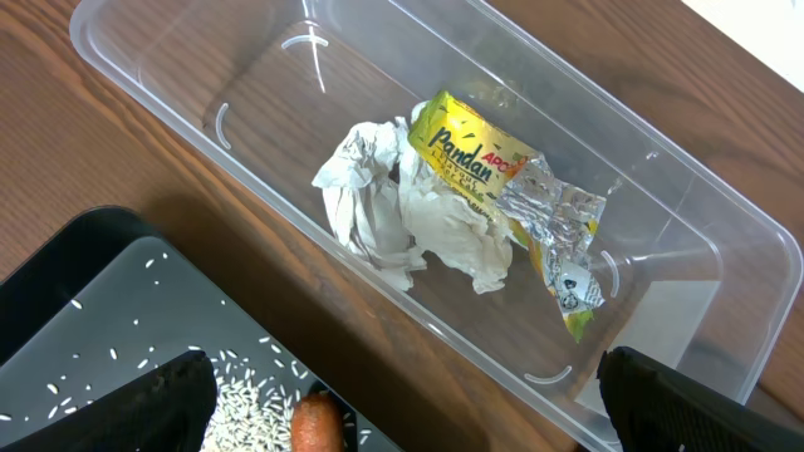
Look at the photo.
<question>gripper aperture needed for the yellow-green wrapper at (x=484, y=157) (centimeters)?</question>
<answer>Roughly 6.4 cm.</answer>
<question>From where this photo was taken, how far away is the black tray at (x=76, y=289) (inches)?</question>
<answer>Roughly 9.2 in.</answer>
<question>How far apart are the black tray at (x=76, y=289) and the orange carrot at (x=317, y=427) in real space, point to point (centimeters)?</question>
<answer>Roughly 16.2 cm.</answer>
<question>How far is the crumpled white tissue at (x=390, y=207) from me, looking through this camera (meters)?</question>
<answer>Roughly 0.239 m.</answer>
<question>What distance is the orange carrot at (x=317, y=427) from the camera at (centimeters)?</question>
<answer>Roughly 21.0 cm.</answer>
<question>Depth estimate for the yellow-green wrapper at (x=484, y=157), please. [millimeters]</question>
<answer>Roughly 239 mm.</answer>
